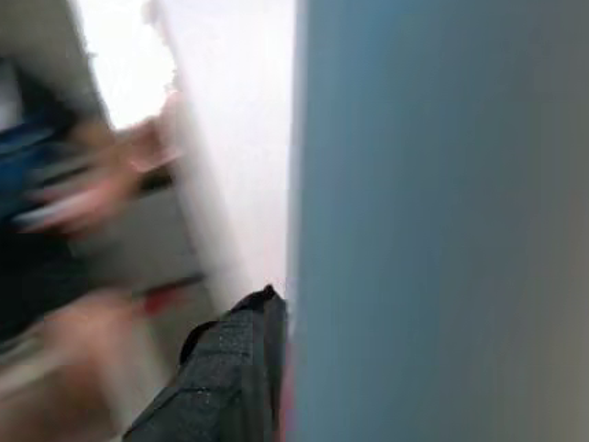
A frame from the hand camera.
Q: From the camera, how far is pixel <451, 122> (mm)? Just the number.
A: 41
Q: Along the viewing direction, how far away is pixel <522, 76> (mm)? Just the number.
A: 39
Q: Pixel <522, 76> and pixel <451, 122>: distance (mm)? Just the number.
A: 6
